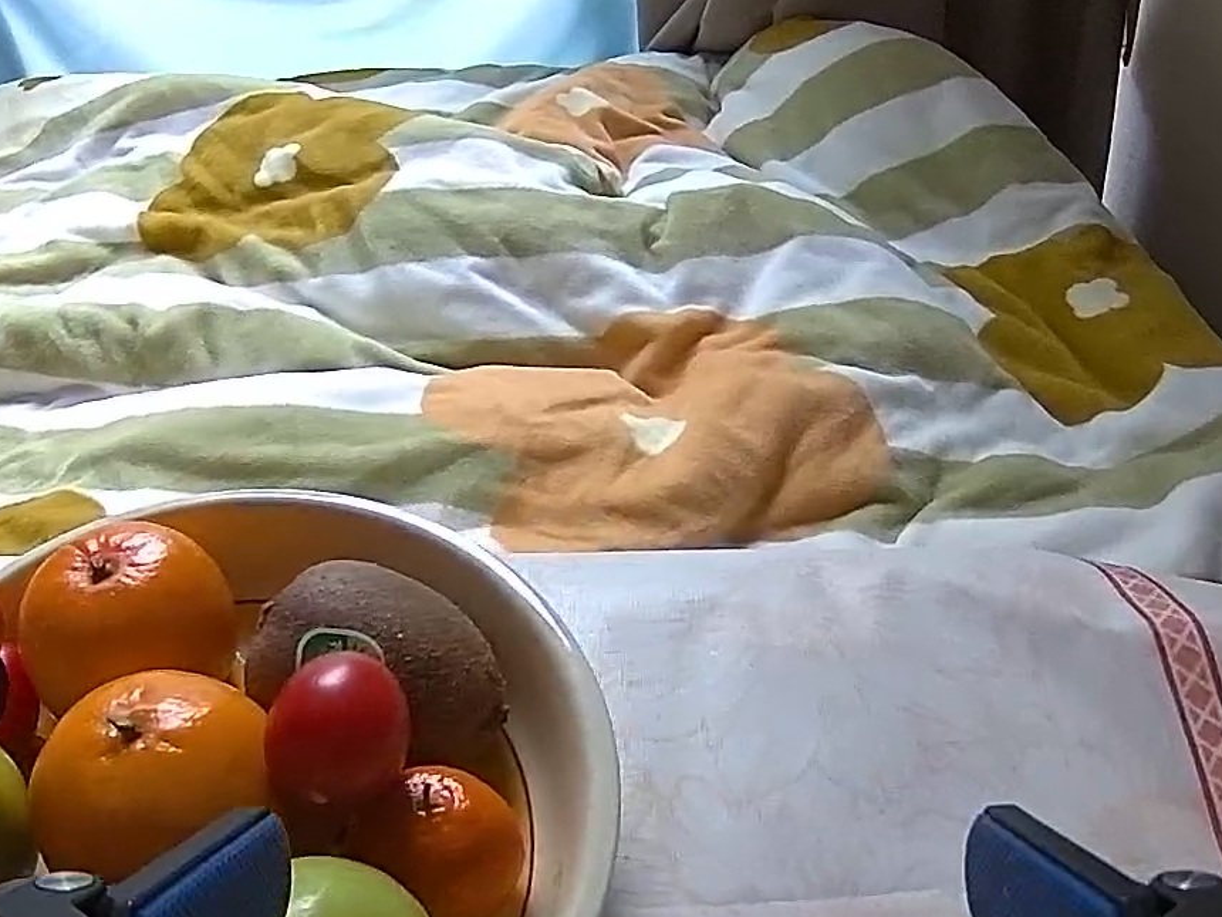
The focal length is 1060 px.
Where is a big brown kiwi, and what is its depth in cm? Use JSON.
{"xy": [449, 676], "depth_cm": 23.3}
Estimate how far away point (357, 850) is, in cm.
20.1
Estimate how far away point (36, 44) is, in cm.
124.3
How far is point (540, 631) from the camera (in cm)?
24.8
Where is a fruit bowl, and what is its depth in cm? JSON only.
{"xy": [260, 535], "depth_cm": 27.9}
